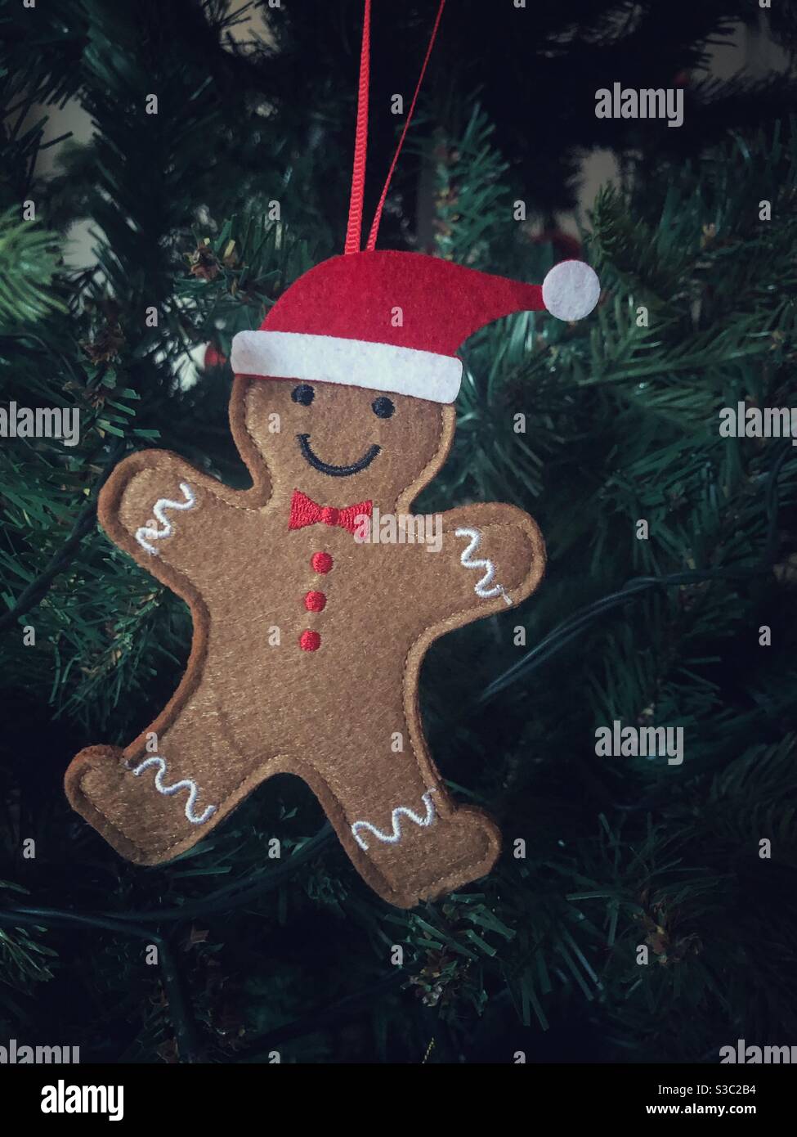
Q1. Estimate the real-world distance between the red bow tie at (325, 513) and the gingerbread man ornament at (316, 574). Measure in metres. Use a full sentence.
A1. A straight line from the red bow tie at (325, 513) to the gingerbread man ornament at (316, 574) would be 0.012 meters long.

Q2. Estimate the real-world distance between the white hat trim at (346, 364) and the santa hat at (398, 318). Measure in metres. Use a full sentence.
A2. A straight line from the white hat trim at (346, 364) to the santa hat at (398, 318) would be 0.013 meters long.

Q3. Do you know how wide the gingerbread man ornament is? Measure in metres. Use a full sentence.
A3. A gripper closing on the gingerbread man ornament needs an opening of about 0.081 meters.

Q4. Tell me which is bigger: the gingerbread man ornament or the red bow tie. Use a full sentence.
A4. Between the gingerbread man ornament and the red bow tie, the one that would be longer end to end is the gingerbread man ornament.

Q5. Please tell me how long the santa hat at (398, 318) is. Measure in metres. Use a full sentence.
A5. In real life, the santa hat at (398, 318) is about 0.071 meters long.

